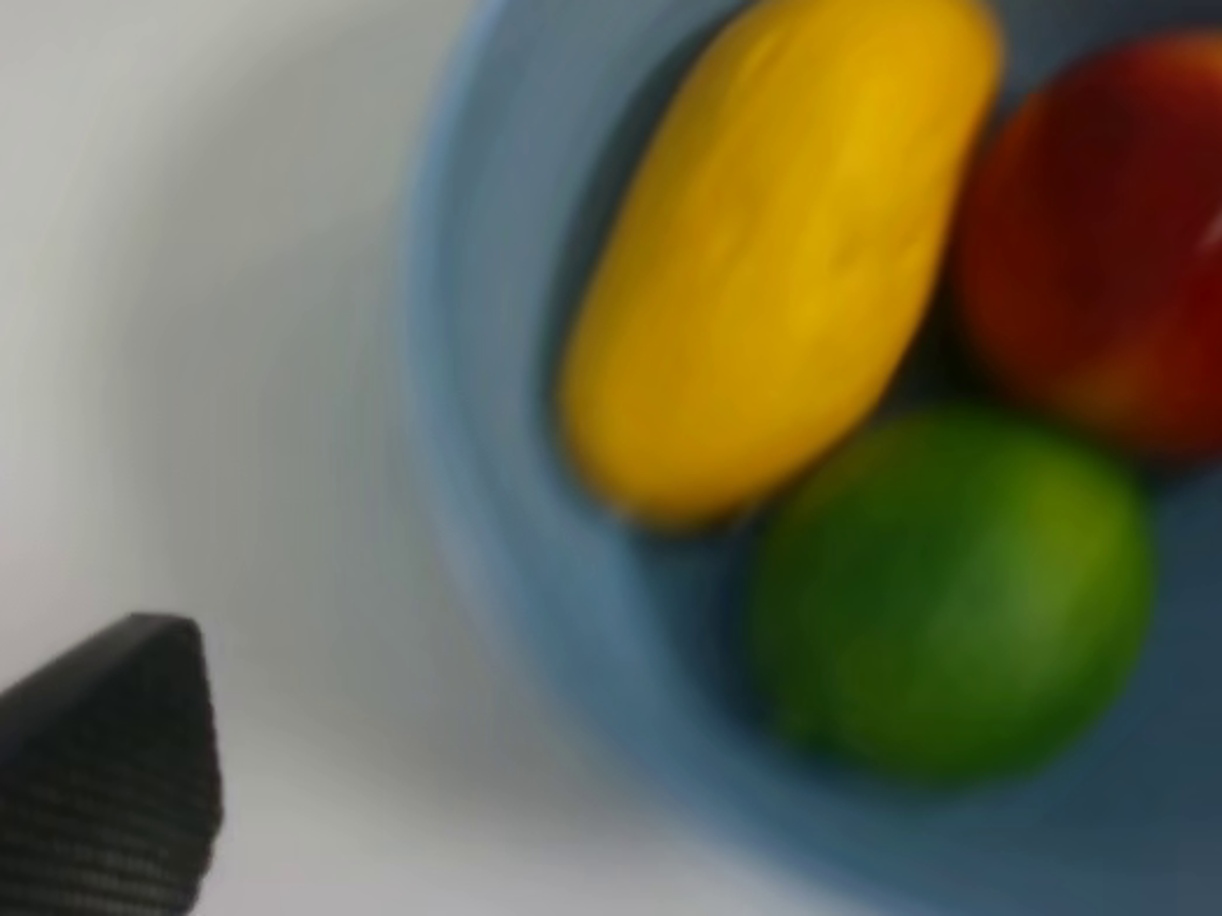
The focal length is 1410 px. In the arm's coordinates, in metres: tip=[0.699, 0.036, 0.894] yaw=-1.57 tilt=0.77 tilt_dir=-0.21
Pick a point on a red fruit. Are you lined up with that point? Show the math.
Red fruit: at (1178, 241)
Going straight down, the gripper lands at: (594, 799)
Offset right in the picture: about 0.081 m
Offset up in the picture: about 0.080 m
Picture right, in the arm's axes = (cos(yaw), sin(yaw)) = (cos(-1.57), sin(-1.57)) = (0.001, -1.000)
Picture up, in the arm's axes = (-sin(yaw), cos(yaw)) = (1.000, 0.001)
Move = offset right * picture right + offset up * picture up = 0.081 * (0.001, -1.000) + 0.080 * (1.000, 0.001) = (0.080, -0.081) m
Target = tip + move = (0.699, 0.036) + (0.080, -0.081) = (0.779, -0.045) m
Distance to move = sqrt(0.080^2 + (-0.081)^2) = 0.114 m
Lined up (within 0.02 m)? 0.114 >= 0.02, so no
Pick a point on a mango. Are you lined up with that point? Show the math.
Mango: at (776, 241)
Going straight down, the gripper lands at: (594, 799)
Offset right in the picture: about 0.019 m
Offset up in the picture: about 0.083 m
Picture right, in the arm's axes = (cos(yaw), sin(yaw)) = (cos(-1.57), sin(-1.57)) = (0.001, -1.000)
Picture up, in the arm's axes = (-sin(yaw), cos(yaw)) = (1.000, 0.001)
Move = offset right * picture right + offset up * picture up = 0.019 * (0.001, -1.000) + 0.083 * (1.000, 0.001) = (0.083, -0.019) m
Target = tip + move = (0.699, 0.036) + (0.083, -0.019) = (0.782, 0.017) m
Distance to move = sqrt(0.083^2 + (-0.019)^2) = 0.085 m
Lined up (within 0.02 m)? 0.085 >= 0.02, so no
